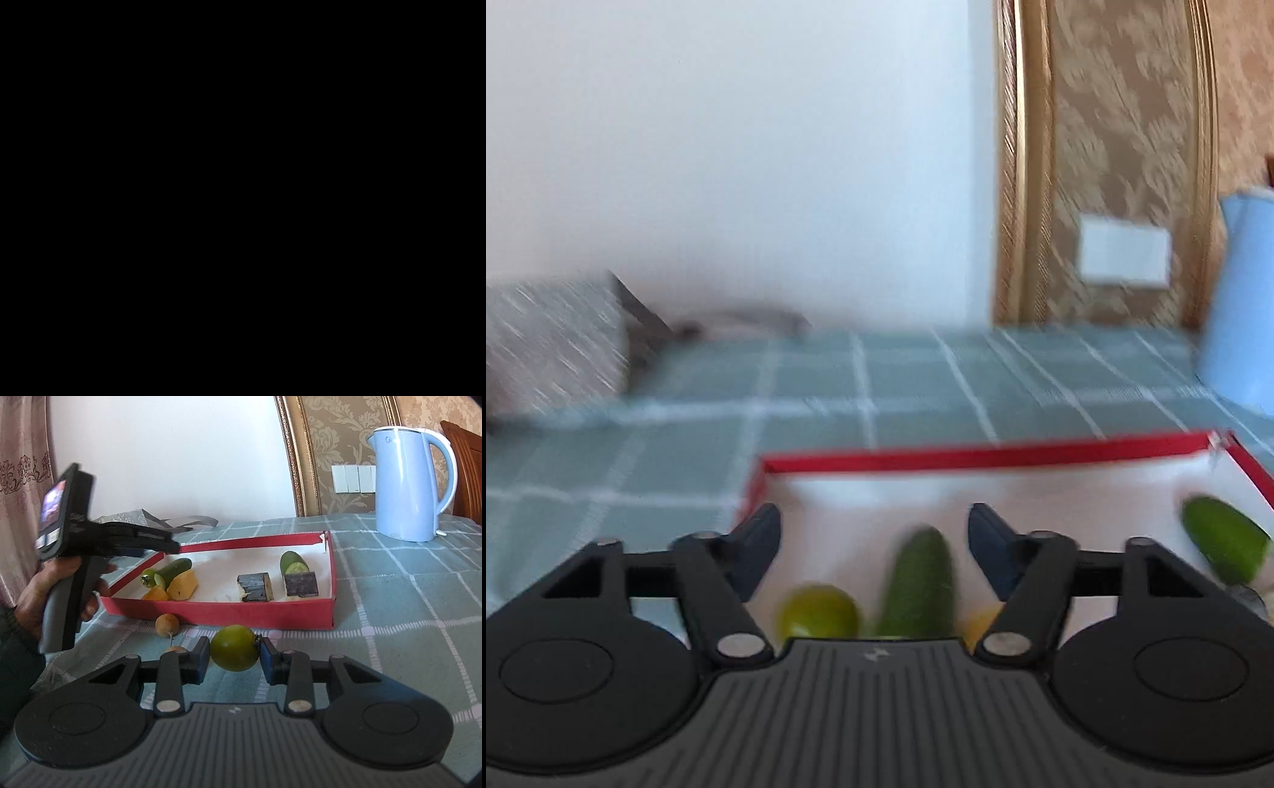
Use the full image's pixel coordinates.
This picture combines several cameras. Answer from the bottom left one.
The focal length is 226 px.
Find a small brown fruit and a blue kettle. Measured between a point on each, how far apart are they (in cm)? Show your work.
Small brown fruit: pixel (167, 624), depth ≈ 23.0 cm
Blue kettle: pixel (411, 484), depth ≈ 29.2 cm
Difference in the image plane ≈ 47.2 cm
Depth difference = 29.2 - 23.0 = 6.2 cm
Straight-line distance = √(difference in the image plane² + depth difference²) = √(47.2² + 6.2²) = 47.6 cm
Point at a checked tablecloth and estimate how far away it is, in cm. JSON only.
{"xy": [407, 613], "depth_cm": 18.1}
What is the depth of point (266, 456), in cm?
68.5
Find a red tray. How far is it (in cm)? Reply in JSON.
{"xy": [229, 612], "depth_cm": 21.5}
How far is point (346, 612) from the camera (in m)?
0.212
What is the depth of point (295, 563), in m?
0.258
